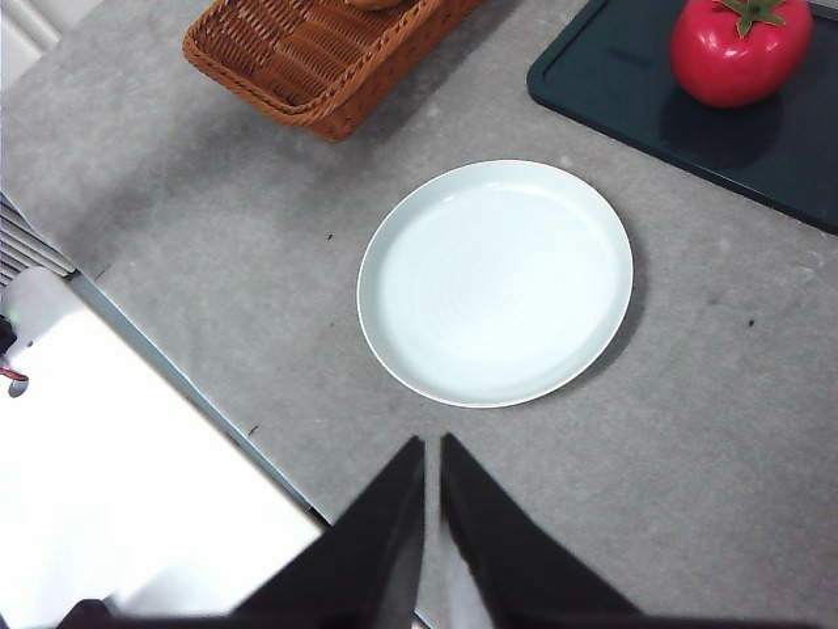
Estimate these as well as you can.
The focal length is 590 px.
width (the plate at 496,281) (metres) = 0.185
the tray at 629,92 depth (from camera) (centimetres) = 44.3
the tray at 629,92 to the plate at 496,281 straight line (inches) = 7.1
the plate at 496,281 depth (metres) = 0.407
